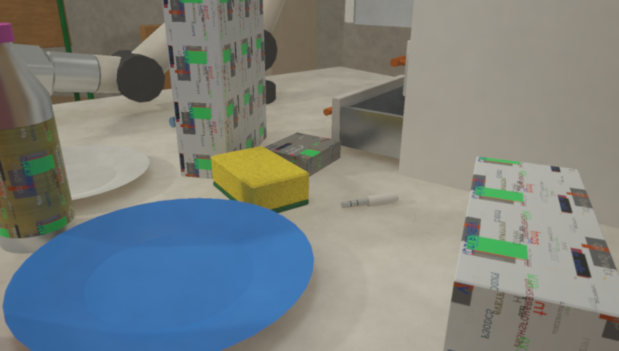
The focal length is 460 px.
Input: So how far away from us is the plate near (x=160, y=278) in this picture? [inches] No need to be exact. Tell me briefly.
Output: The z-distance from the camera to the plate near (x=160, y=278) is 14 inches.
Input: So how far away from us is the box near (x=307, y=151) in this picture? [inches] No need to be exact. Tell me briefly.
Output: The z-distance from the camera to the box near (x=307, y=151) is 23 inches.
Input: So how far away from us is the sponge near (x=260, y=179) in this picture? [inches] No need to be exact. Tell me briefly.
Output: The z-distance from the camera to the sponge near (x=260, y=179) is 18 inches.
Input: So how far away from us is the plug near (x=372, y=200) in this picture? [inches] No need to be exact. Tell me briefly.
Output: The z-distance from the camera to the plug near (x=372, y=200) is 19 inches.
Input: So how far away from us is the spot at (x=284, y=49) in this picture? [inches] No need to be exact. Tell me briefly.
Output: The z-distance from the camera to the spot at (x=284, y=49) is 112 inches.
